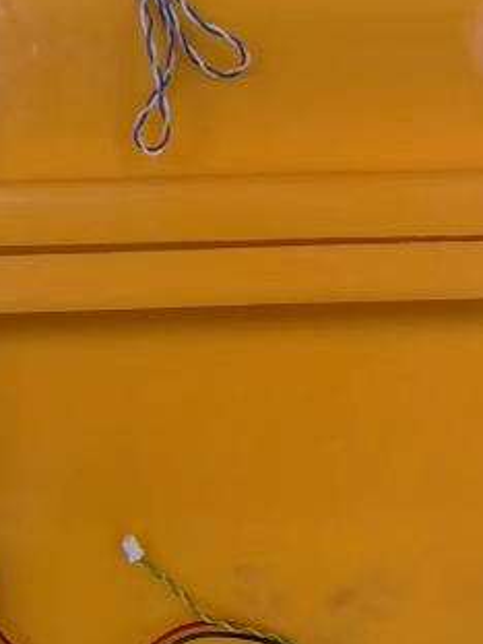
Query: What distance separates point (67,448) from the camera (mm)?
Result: 287 millimeters.
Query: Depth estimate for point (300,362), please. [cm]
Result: 28.2 centimeters.
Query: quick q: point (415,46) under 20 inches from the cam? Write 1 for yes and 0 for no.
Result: 1
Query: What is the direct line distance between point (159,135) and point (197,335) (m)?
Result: 0.067 meters.
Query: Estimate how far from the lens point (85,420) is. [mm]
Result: 286 millimeters.
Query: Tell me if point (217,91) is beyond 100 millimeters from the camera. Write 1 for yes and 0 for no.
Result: 1
